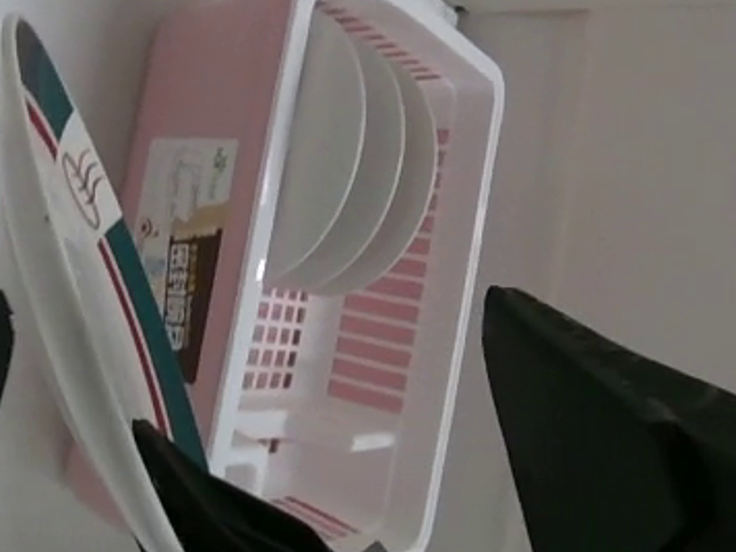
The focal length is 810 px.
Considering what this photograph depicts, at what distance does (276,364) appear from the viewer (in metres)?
0.709

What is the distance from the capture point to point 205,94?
500 millimetres

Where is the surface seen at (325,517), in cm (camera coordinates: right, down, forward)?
(-3.8, 20.3, 69.9)

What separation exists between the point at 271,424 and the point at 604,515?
0.596m

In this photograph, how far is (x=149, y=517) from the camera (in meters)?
0.209

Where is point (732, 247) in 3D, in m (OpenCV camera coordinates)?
(0.361, -0.031, 0.850)

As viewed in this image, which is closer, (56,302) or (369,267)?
(56,302)

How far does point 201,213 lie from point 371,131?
0.115 metres

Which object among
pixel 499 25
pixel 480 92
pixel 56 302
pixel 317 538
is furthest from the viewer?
pixel 499 25

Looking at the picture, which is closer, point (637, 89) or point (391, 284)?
point (391, 284)

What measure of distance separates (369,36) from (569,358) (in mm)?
535

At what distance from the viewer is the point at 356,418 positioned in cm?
72.3

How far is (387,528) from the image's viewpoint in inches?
27.72

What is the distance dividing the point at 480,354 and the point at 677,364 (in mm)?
208

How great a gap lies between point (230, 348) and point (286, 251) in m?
0.066

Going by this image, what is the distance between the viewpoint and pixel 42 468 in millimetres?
525

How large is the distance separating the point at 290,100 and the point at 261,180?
0.051m

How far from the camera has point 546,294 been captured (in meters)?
0.937

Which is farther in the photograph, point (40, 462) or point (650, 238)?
point (650, 238)

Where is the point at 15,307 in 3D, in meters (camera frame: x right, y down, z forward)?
(-0.220, 0.020, 0.486)

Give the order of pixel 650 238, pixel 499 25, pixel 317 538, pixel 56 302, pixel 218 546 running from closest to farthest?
pixel 56 302, pixel 218 546, pixel 317 538, pixel 650 238, pixel 499 25

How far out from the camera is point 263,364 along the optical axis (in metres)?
0.693

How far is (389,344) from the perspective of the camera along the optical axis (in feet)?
2.388
